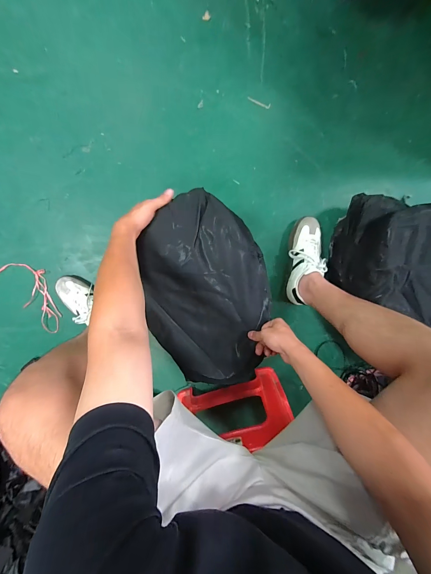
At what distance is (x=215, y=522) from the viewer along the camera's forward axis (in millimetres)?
244

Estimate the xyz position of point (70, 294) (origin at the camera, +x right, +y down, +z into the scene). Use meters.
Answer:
(-0.448, 0.022, 0.753)

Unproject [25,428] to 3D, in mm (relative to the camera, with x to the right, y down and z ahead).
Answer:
(-241, 178, 303)

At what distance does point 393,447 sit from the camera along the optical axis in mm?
328

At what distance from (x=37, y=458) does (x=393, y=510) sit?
17.35 inches

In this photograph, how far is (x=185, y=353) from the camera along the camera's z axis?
59.9cm

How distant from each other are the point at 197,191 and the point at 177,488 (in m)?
0.558

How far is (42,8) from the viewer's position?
0.712 metres

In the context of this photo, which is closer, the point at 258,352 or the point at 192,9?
the point at 258,352

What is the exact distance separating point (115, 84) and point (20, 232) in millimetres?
530

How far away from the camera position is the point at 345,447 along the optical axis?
0.368m

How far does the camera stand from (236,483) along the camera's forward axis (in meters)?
0.429

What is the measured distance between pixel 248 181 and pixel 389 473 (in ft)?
2.439

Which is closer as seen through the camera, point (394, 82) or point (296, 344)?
point (296, 344)

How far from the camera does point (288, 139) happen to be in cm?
77.7

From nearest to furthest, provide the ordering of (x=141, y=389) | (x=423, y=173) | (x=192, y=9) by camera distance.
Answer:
1. (x=141, y=389)
2. (x=192, y=9)
3. (x=423, y=173)

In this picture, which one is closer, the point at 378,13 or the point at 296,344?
the point at 296,344

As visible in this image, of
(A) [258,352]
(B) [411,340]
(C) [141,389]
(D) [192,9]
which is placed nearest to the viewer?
(C) [141,389]

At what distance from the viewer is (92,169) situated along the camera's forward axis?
75.9cm

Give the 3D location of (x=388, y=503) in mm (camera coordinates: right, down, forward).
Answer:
(213, 268, 308)

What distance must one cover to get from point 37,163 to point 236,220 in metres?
0.645

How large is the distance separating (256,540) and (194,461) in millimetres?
201

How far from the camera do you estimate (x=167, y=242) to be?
539 millimetres
